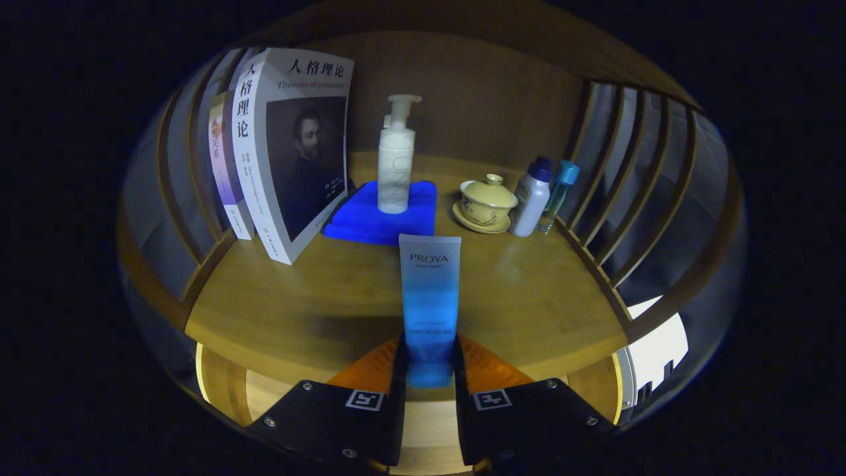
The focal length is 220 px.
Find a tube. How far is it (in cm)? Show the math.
Pixel: (429, 291)
Edges: (402, 310), (458, 312)
Apparent size = sqrt((458 - 402)^2 + (312 - 310)^2) = 56 px
Real size ≈ 3.2 cm
Depth = focal length * real size / apparent size = 220 * 3.2 / 56 = 12.6 cm
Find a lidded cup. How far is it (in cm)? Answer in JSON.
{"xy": [487, 201], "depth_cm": 25.3}
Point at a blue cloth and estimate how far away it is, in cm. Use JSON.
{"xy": [370, 225], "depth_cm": 24.8}
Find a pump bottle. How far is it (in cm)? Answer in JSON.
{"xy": [395, 158], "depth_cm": 22.5}
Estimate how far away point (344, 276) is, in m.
0.206
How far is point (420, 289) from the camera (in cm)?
11.5
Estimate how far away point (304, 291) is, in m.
0.182
